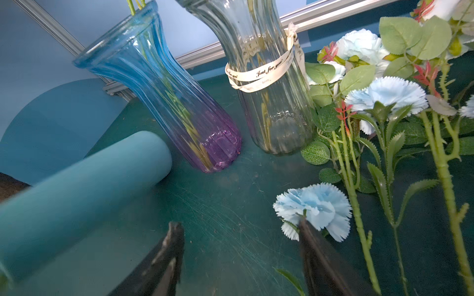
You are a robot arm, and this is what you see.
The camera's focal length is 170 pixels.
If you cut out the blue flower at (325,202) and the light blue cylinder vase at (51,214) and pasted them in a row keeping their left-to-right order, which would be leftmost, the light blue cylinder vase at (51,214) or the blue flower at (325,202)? The light blue cylinder vase
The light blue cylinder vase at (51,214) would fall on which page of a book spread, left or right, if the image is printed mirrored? Right
